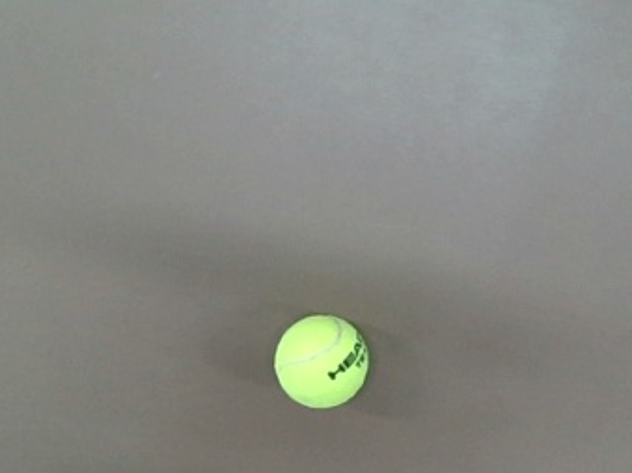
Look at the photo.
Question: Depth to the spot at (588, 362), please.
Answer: I'd say 52.6 centimeters.

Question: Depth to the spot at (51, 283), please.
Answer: I'd say 55.8 centimeters.

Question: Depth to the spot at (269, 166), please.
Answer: I'd say 53.0 centimeters.

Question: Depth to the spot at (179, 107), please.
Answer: I'd say 52.9 centimeters.

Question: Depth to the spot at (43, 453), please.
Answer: I'd say 58.0 centimeters.

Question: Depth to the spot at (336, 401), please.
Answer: I'd say 47.4 centimeters.

